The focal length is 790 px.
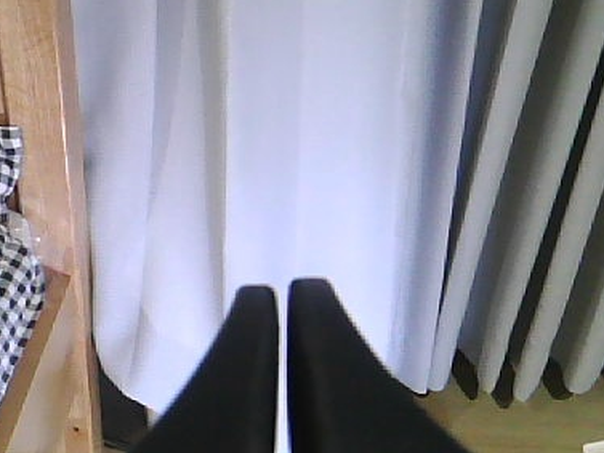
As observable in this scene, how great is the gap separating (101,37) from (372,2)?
12.46 inches

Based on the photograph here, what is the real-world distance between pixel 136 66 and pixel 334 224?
31.6 cm

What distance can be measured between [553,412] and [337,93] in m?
0.761

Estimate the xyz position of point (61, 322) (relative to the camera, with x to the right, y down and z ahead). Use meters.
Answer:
(-0.275, 0.109, 0.921)

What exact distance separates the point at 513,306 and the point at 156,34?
70.5 centimetres

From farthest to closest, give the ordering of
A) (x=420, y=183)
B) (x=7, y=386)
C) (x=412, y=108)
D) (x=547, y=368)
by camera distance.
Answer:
1. (x=547, y=368)
2. (x=420, y=183)
3. (x=412, y=108)
4. (x=7, y=386)

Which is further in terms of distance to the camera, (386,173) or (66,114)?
(386,173)

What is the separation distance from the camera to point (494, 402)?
140.7 centimetres

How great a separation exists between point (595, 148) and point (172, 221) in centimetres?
57.5

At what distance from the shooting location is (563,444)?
1345 mm

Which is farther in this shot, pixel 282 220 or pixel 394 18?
pixel 282 220

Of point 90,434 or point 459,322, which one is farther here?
point 459,322

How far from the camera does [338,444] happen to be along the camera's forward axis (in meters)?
0.079

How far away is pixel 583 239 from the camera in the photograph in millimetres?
1183

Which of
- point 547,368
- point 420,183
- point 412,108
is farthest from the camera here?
point 547,368

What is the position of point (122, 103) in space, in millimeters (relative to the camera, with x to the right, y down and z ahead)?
(-216, -148, 941)

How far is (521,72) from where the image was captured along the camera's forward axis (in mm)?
1031

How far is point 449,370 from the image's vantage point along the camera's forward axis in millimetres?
1354

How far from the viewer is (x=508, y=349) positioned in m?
1.366

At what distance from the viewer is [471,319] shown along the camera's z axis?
52.79 inches

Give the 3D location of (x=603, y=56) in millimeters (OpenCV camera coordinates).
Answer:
(392, -222, 1033)

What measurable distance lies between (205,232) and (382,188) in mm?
227

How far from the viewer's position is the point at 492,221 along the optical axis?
122.7 centimetres
